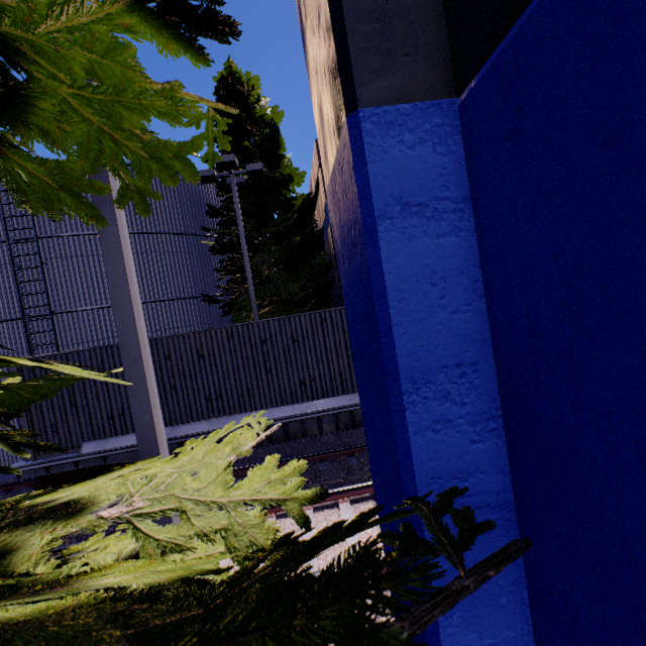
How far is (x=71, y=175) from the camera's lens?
1910 millimetres

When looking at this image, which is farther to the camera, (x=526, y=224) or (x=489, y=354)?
(x=489, y=354)

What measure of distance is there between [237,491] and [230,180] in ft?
40.7

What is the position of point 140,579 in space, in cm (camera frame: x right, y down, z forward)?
(-62, 87, 110)

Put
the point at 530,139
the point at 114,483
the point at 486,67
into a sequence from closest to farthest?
the point at 530,139
the point at 486,67
the point at 114,483

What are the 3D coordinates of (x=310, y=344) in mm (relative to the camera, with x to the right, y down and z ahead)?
(-342, 589, 8766)

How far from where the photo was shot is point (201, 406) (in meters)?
8.57

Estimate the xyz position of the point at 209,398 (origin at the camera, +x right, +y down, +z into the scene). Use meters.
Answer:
(-3.01, 1.99, 8.56)

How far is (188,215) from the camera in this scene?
52.3ft

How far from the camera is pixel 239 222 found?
40.2 feet

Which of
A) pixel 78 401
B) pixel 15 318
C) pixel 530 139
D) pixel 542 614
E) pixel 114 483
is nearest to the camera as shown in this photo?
pixel 530 139

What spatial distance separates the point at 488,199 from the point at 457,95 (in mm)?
518

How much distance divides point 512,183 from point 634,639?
1535 millimetres

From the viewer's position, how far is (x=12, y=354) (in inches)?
512

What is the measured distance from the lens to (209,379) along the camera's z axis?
338 inches

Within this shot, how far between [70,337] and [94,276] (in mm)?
2716

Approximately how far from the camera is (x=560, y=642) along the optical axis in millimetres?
1354

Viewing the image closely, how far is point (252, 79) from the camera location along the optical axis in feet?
49.7

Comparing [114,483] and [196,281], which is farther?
[196,281]

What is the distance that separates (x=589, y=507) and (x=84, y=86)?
270cm

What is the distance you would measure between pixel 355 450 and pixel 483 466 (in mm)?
8036

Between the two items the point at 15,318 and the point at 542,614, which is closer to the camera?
the point at 542,614

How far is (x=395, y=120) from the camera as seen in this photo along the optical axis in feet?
4.69
